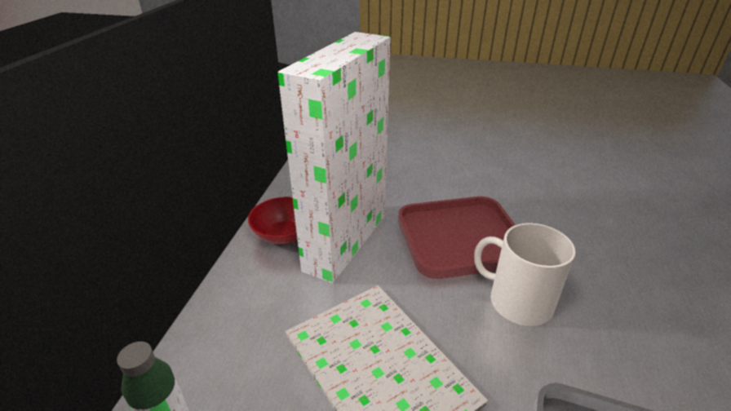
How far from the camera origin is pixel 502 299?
623 mm

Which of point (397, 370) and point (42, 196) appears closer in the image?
point (397, 370)

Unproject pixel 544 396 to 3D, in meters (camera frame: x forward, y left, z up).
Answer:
(0.518, -0.207, -0.222)

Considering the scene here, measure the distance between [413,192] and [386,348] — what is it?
0.383 meters

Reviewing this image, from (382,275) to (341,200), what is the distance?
14.8 cm

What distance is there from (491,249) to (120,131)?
79.7cm

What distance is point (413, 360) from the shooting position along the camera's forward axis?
566 mm

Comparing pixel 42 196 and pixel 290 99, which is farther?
pixel 42 196

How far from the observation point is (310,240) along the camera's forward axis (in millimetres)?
657

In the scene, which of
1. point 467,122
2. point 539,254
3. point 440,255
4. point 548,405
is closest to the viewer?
point 548,405

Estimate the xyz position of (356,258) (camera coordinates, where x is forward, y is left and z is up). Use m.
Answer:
(0.733, 0.014, -0.088)

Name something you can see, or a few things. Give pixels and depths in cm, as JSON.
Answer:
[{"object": "bottle", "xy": [148, 381], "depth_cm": 42.9}, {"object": "book", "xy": [379, 360], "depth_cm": 56.6}, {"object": "tray", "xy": [453, 235], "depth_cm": 77.7}, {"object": "mug", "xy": [525, 280], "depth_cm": 57.9}]

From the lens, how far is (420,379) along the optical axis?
0.544 meters

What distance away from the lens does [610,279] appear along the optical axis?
69.5 centimetres

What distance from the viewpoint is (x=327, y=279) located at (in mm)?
687

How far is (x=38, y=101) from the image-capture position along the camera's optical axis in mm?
759

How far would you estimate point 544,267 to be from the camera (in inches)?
21.94

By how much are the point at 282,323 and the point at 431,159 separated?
52.8cm
